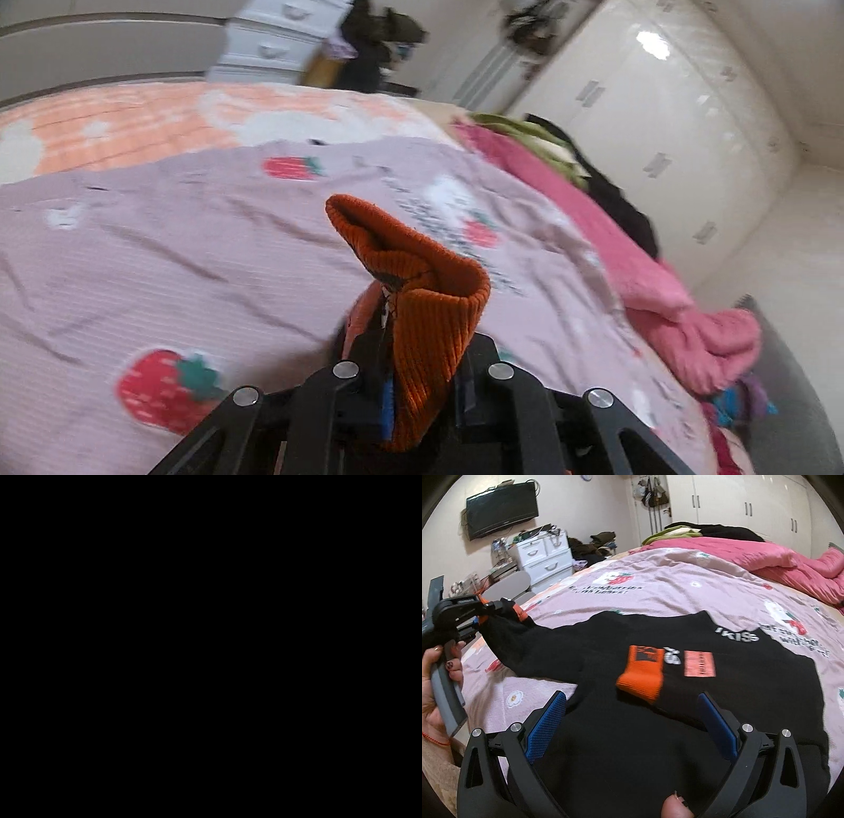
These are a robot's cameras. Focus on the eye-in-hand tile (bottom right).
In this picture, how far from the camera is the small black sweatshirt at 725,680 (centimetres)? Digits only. 18.6
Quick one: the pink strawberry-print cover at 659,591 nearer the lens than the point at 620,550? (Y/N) Y
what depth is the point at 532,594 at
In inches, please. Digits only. 43.6
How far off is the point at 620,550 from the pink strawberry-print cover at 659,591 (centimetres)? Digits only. 275.6
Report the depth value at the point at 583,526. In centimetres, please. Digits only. 169.6
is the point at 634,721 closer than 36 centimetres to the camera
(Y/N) Y
